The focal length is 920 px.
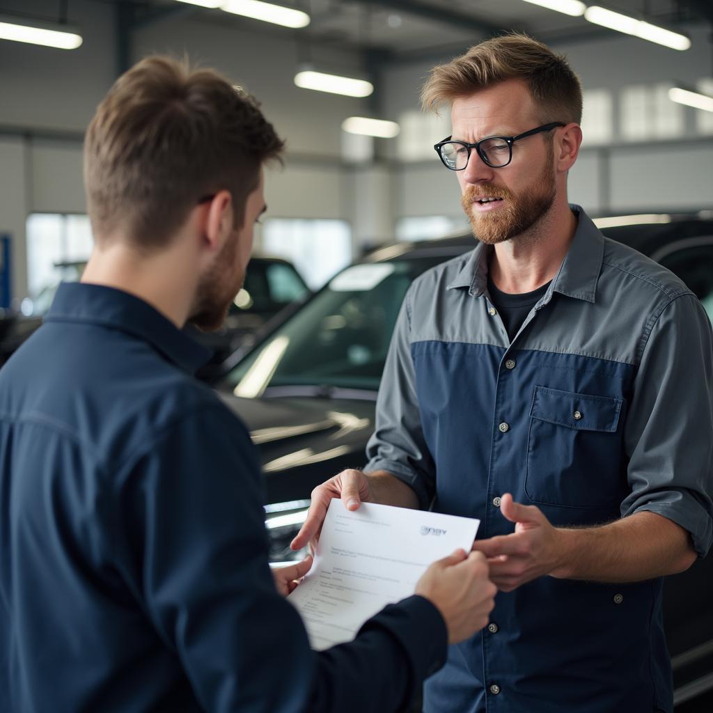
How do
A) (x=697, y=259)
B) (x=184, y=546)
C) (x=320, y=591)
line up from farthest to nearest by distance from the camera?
(x=697, y=259) > (x=320, y=591) > (x=184, y=546)

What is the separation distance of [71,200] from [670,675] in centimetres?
1513

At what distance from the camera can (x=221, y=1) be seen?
9.31 metres

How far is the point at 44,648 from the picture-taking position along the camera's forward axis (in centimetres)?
111

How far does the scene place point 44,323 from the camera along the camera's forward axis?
125 cm

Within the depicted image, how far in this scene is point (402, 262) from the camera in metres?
3.69

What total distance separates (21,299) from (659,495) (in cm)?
1471

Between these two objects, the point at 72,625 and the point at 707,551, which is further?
the point at 707,551

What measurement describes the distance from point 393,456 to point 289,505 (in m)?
0.61

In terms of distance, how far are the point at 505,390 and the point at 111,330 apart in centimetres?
99

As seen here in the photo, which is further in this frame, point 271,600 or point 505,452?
point 505,452

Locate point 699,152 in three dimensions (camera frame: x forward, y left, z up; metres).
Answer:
(16.81, -6.28, 3.73)

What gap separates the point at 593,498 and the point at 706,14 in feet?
47.6

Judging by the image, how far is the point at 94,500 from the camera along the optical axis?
1052 millimetres

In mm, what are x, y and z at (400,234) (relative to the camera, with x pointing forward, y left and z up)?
(20938, -993, 2789)

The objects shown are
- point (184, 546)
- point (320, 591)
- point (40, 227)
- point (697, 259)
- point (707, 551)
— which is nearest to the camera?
point (184, 546)

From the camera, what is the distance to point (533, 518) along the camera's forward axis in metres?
1.54

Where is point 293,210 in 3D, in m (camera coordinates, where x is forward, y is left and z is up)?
(19.30, 1.33, 3.07)

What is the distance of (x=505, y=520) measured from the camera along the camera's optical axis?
1.91 meters

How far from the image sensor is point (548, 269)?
201 cm

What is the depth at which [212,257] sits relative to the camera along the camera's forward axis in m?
1.23

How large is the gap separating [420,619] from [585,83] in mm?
18156
